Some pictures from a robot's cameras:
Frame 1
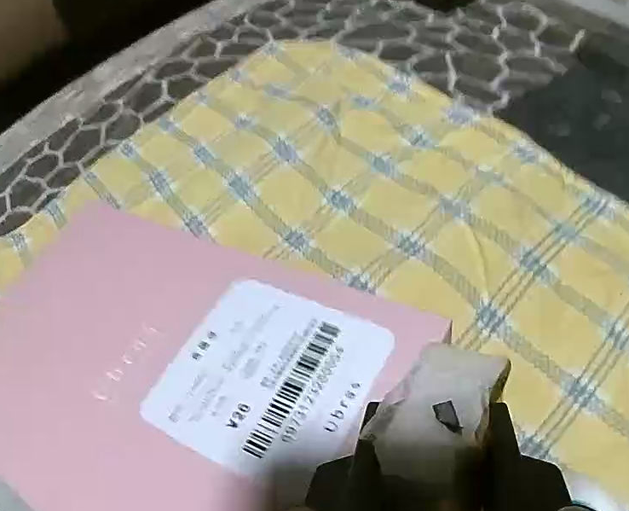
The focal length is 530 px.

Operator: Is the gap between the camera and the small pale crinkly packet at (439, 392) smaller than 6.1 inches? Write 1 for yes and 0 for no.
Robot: 1
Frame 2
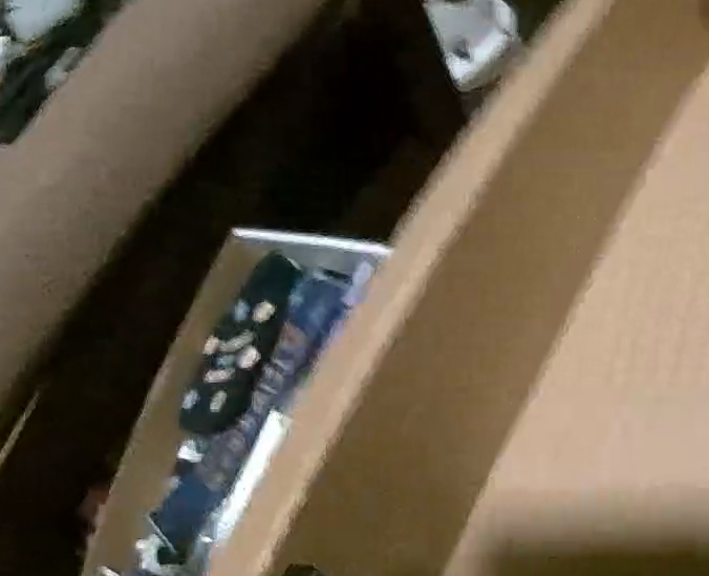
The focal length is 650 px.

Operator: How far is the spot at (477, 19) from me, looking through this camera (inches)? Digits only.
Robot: 39.4
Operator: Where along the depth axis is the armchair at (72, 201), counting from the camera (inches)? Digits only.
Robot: 22.2
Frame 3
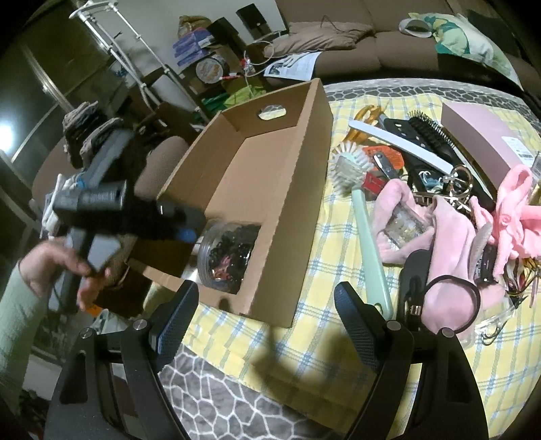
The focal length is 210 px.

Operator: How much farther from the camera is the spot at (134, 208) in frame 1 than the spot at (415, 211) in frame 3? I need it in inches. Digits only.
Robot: 3.7
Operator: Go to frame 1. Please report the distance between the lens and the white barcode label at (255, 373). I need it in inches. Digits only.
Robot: 6.0
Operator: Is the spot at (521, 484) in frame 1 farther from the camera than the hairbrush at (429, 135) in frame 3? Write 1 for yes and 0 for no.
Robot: 0
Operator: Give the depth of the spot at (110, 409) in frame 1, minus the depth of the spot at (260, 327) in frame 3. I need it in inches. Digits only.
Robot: -2.3
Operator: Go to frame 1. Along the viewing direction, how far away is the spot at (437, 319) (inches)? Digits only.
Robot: 6.2
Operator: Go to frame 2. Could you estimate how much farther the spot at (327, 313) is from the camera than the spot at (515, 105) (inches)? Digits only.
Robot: 15.6
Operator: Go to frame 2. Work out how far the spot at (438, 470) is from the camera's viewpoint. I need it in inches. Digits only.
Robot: 7.8
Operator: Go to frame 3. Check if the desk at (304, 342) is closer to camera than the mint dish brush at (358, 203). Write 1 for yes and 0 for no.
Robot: 1
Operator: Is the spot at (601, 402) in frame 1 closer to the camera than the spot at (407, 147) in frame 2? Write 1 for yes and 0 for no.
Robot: 1
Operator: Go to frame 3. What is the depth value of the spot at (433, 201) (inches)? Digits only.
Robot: 5.8
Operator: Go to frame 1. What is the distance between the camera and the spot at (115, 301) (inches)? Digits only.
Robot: 7.1
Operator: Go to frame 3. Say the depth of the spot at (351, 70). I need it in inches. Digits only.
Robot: 27.3
